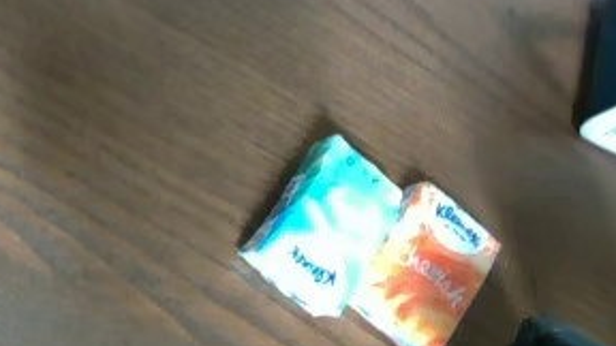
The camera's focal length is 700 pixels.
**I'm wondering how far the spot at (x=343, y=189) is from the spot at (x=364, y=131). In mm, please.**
Around 62 millimetres

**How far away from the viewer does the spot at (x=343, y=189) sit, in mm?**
Around 348 millimetres

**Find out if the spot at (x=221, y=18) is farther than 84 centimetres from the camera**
No

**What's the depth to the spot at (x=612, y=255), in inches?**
Around 18.2 inches

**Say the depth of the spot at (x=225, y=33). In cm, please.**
Around 37.2 centimetres

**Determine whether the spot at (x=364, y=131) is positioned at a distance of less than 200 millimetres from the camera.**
No

